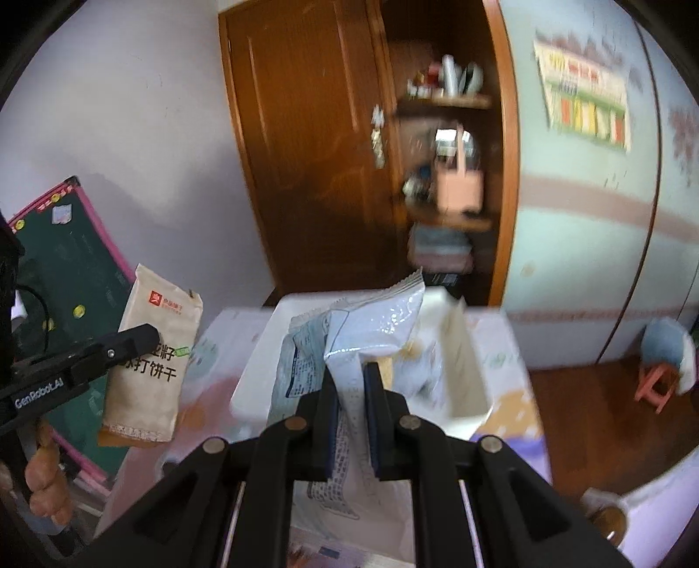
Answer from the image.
What's the distance from my viewpoint to the pale blue-and-white snack bag at x=371, y=323?
A: 24.3 centimetres B: 12.0 centimetres C: 5.9 centimetres
Answer:
B
Tell me the distance between the camera and pixel x=254, y=453.
A: 6.2 centimetres B: 13.4 centimetres
Answer:
A
depth from camera for pixel x=298, y=432
A: 7.3 centimetres B: 3.0 centimetres C: 4.7 centimetres
Answer:
A
dist the pale blue-and-white snack bag at x=371, y=323 to pixel x=317, y=161?
A: 83.0 centimetres B: 246.1 centimetres C: 48.2 centimetres D: 142.9 centimetres
Answer:
D
How far apart, point to point, are pixel x=299, y=321 and pixel x=263, y=448?
A: 10.9 centimetres B: 5.8 centimetres
Answer:
A
